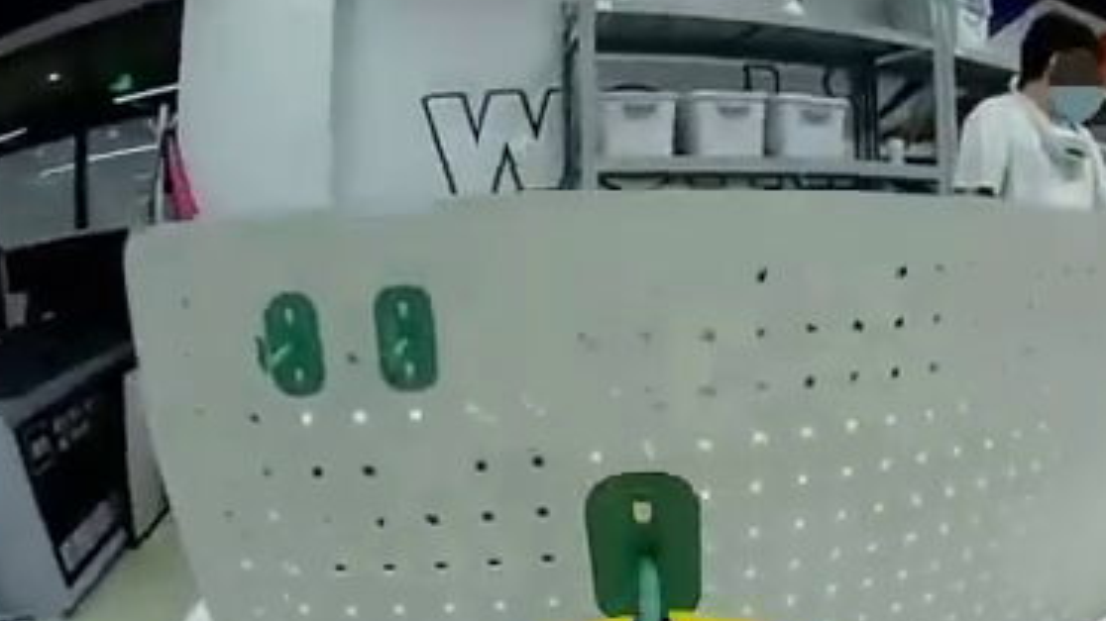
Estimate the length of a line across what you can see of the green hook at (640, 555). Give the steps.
Actual size ≈ 2.4 cm
Edges: (590, 555), (700, 555)
Size in pixels = 700 - 590 = 110 px
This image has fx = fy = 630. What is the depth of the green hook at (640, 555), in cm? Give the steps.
Distance from the camera = focal length × actual size / size in pixels = 630 × 2.4 / 110 = 13.7 cm
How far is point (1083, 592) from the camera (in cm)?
39.6
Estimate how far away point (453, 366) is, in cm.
25.7
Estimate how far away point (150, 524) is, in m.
1.83
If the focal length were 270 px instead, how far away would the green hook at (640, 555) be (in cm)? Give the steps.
Distance from the camera = focal length × actual size / size in pixels = 270 × 2.4 / 110 = 5.9 cm
